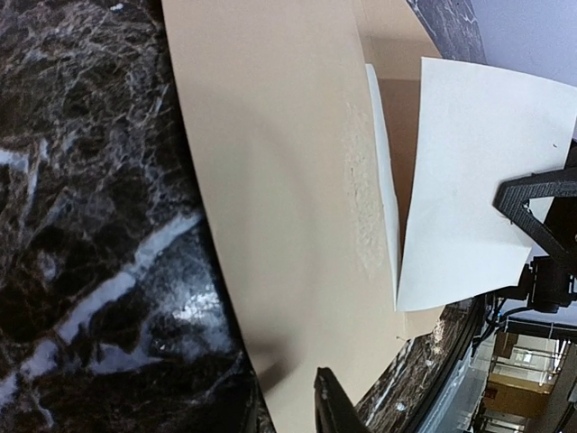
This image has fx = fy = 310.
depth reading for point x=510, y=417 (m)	3.51
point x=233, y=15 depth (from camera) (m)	0.08
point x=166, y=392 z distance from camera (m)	0.07
